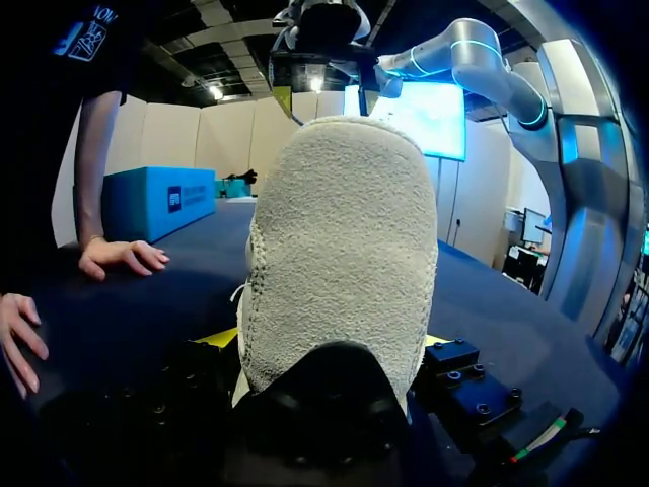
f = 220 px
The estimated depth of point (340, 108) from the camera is 1.84 metres.
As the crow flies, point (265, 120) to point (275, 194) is 2.56 metres.
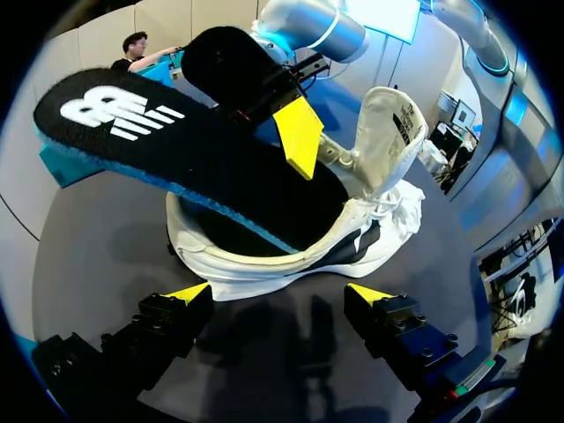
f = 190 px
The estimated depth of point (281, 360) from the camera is 0.14 metres.
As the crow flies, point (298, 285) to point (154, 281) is 0.16 metres.
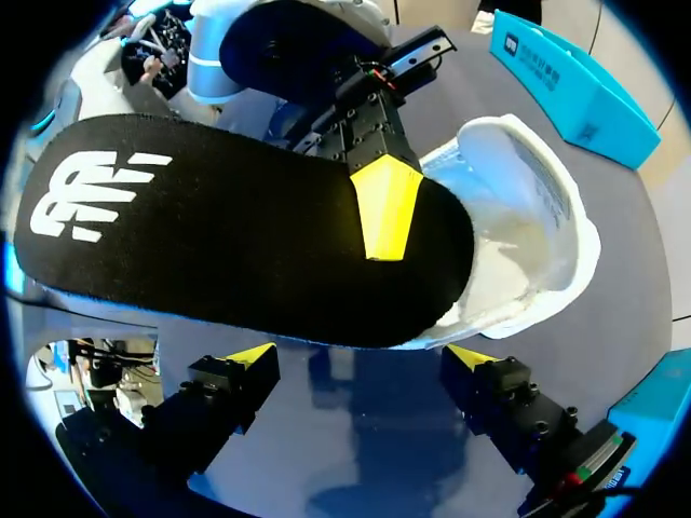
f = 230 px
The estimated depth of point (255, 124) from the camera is 0.30 metres.
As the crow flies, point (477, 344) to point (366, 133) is 0.18 metres.
